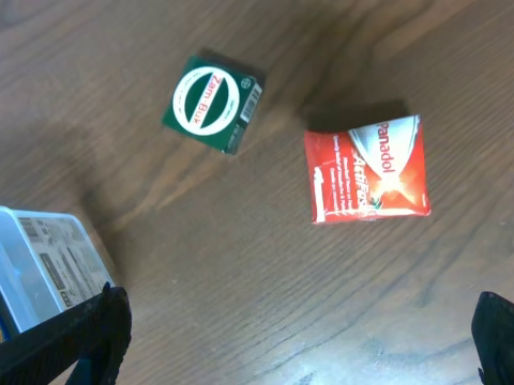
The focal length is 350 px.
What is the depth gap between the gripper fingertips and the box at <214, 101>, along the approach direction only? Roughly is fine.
0.21 m.
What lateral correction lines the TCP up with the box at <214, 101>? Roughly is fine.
Left: 0.07 m.
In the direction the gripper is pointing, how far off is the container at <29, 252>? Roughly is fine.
0.13 m.
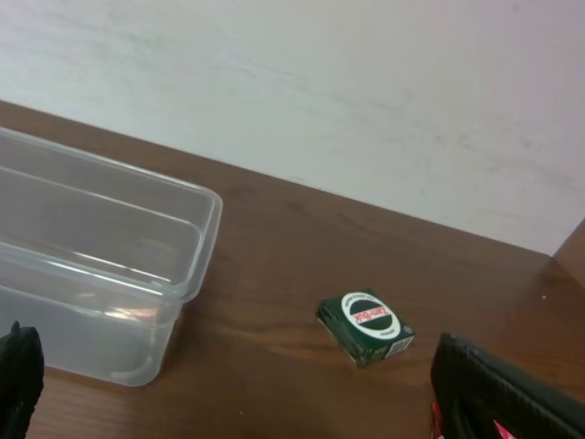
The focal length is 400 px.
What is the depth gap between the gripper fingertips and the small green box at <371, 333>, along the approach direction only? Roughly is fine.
0.19 m.
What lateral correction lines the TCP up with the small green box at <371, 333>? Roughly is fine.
Right: 0.11 m.
